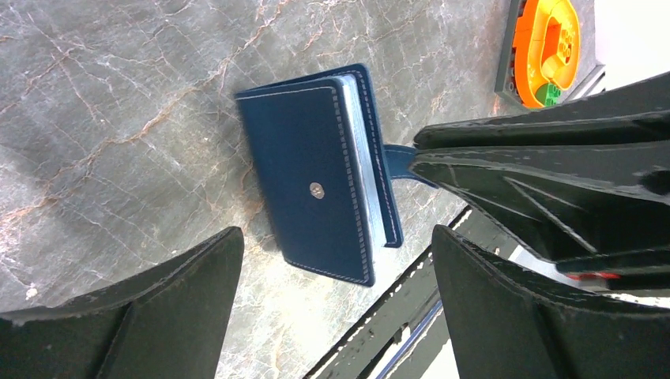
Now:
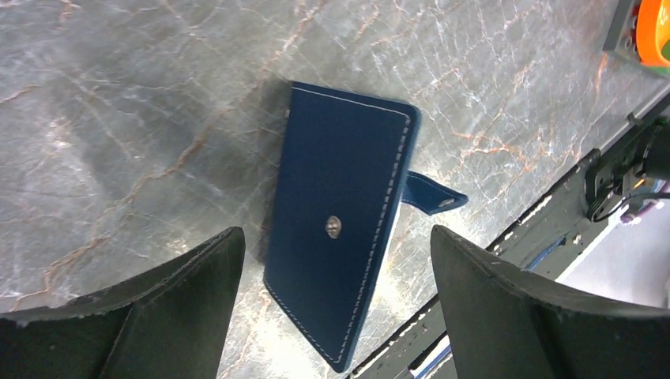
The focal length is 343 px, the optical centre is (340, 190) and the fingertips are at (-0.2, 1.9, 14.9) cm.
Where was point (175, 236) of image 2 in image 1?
[130, 205]
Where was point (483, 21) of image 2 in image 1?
[403, 53]
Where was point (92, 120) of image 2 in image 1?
[63, 78]
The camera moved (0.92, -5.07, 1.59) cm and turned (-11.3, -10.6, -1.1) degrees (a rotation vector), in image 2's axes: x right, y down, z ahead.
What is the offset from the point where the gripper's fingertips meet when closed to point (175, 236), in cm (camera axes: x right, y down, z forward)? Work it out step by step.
Match in image 1: (130, 205)
Lens distortion: small
With the camera's turn undone = (130, 205) rotated by (11.3, 10.6, 1.1) degrees = (208, 135)
Shift in y = 135 - 236 = -101 px
Pixels from centre = 135 - 190 = -55 px
Depth = (focal length × move down - pixels from centre × move ahead) / shift = (343 × (-5.07) - (-55) × 1.59) / (-101) = (-1739.01 - (-87.45)) / (-101) = -1651.56 / (-101) = 16.4 cm
Right of the camera = (x - centre x) × depth / focal length = (175 - 340) × 16.4 / 343 = -7.9 cm
Down from the camera = (y - centre y) × depth / focal length = (236 - 190) × 16.4 / 343 = 2.2 cm
Offset = (right, down, depth) - fingertips = (-7.9, 2.2, 16.4) - (-0.2, 1.9, 14.9) = (-7.7, 0.3, 1.5) cm
Would closing now pinch that exact spot? no
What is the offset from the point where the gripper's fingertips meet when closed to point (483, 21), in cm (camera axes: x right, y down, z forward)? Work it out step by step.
Match in image 1: (403, 53)
Lens distortion: small
With the camera's turn undone = (403, 53) rotated by (11.3, 10.6, 1.1) degrees = (487, -43)
Shift in y = -43 - 21 = -64 px
Pixels from centre = -43 - 190 = -233 px
Depth = (focal length × move down - pixels from centre × move ahead) / shift = (343 × (-5.07) - (-233) × 1.59) / (-64) = (-1739.01 - (-370.47)) / (-64) = -1368.54 / (-64) = 21.4 cm
Right of the camera ≈ 9.0 cm
Down from the camera ≈ -10.7 cm
Offset = (right, down, depth) - fingertips = (9.0, -10.7, 21.4) - (-0.2, 1.9, 14.9) = (9.2, -12.6, 6.5) cm
Would closing now pinch that exact spot? no
